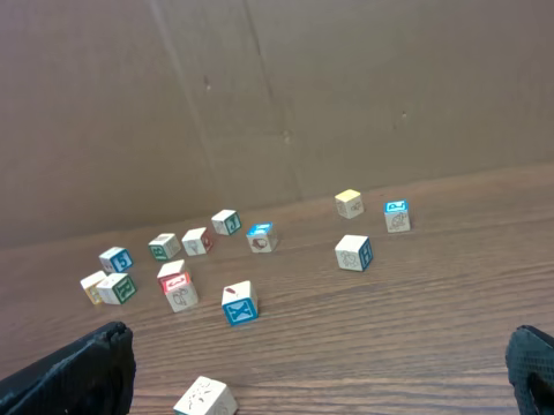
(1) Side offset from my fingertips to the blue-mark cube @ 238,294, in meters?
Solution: left by 0.098
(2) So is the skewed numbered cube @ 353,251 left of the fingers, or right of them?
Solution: right
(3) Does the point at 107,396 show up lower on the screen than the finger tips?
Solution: yes
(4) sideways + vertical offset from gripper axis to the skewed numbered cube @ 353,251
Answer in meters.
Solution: right by 0.025 and down by 0.151
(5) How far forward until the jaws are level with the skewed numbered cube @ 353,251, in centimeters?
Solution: 29.1
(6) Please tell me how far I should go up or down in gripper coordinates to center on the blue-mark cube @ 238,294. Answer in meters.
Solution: down by 0.179
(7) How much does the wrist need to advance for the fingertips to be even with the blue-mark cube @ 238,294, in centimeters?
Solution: 24.9
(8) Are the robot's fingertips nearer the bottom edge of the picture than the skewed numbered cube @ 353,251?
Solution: yes
